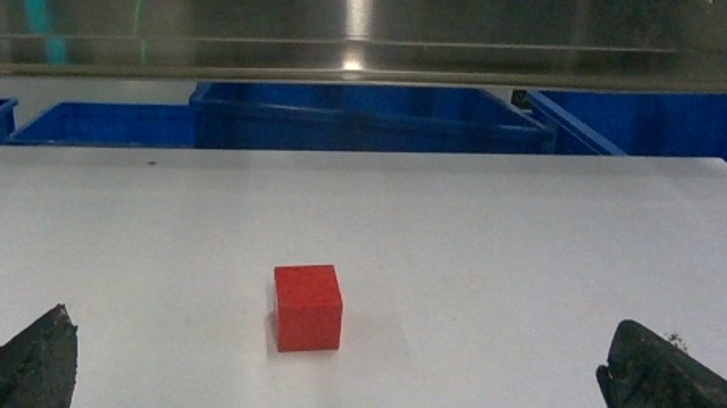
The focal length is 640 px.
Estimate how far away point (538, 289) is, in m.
0.42
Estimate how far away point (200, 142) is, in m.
0.87
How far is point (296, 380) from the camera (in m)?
0.35
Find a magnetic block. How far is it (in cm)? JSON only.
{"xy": [305, 307], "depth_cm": 34.9}
